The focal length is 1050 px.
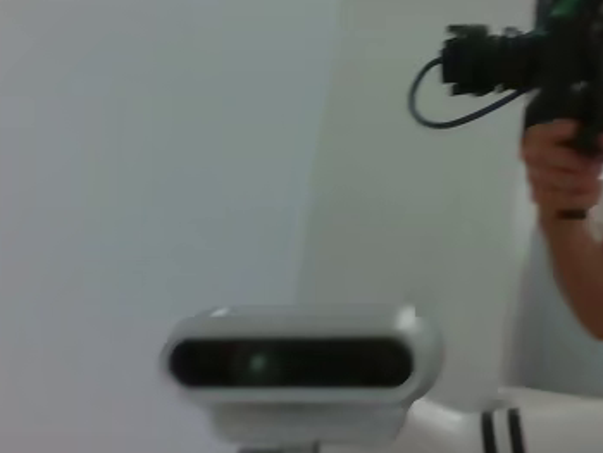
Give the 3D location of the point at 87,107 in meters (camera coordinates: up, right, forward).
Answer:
(0.093, -0.168, 0.818)

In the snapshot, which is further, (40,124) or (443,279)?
(443,279)

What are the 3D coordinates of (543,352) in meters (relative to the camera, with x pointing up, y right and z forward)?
(-0.255, 0.491, 2.152)

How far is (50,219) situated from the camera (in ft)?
2.634

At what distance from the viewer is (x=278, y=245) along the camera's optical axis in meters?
0.812

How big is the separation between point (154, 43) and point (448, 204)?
100.6 cm

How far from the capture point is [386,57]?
180.3cm

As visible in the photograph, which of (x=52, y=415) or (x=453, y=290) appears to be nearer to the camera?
(x=52, y=415)

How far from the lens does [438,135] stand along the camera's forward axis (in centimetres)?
178.4

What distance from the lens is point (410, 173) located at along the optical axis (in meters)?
1.768

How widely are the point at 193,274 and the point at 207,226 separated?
3.9 cm

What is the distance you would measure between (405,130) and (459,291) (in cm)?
28.8

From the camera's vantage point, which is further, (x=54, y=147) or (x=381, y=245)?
(x=381, y=245)

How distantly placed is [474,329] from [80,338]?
1039 millimetres

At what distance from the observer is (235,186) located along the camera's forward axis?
817 mm

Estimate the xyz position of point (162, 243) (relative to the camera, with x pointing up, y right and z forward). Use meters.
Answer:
(-0.013, -0.107, 0.806)

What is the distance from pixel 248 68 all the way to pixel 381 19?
1.025 m

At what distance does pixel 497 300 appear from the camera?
1.734m

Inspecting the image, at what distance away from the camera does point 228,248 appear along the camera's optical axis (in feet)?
2.653

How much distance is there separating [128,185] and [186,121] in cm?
6.8

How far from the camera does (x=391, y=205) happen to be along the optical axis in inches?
69.07
